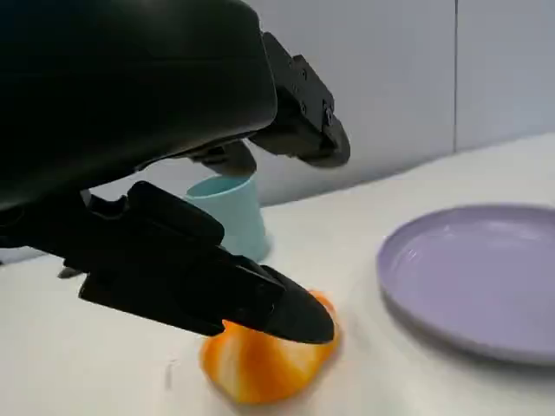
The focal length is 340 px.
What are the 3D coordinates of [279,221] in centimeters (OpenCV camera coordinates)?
(-0.3, 1.7, 47.3)

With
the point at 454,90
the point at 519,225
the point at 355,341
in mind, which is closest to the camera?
the point at 355,341

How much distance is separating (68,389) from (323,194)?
38.6 centimetres

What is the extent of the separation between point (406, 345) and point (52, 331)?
348 mm

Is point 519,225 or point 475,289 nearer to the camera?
point 475,289

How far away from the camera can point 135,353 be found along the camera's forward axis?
296 millimetres

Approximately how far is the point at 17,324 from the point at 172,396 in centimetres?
25.6

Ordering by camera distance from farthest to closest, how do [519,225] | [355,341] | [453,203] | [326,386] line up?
[453,203], [519,225], [355,341], [326,386]

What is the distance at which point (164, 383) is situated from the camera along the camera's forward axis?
25.9 cm

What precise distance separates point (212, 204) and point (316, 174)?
0.258 m

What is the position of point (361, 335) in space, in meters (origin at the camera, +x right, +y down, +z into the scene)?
(0.060, 0.096, 0.259)

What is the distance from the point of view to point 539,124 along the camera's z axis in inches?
21.66

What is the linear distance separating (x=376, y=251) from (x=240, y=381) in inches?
7.71

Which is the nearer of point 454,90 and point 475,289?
point 475,289

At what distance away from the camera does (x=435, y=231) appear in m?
0.347

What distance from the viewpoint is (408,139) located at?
53.8 centimetres

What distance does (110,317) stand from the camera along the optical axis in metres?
0.353

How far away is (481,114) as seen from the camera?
53.1cm

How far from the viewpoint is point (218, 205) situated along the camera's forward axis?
0.334 meters

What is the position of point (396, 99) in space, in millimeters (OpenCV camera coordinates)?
(168, -162, 499)

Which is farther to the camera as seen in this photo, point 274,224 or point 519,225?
point 274,224

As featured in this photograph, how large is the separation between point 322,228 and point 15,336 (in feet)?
1.181

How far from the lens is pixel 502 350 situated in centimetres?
19.3
